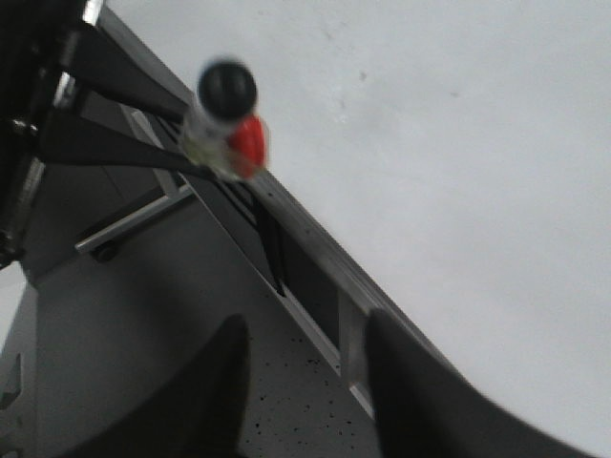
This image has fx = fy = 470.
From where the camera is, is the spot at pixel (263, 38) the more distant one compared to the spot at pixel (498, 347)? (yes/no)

Yes

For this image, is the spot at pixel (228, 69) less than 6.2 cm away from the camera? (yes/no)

No

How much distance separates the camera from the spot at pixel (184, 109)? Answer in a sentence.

It's about 20.5 cm away.

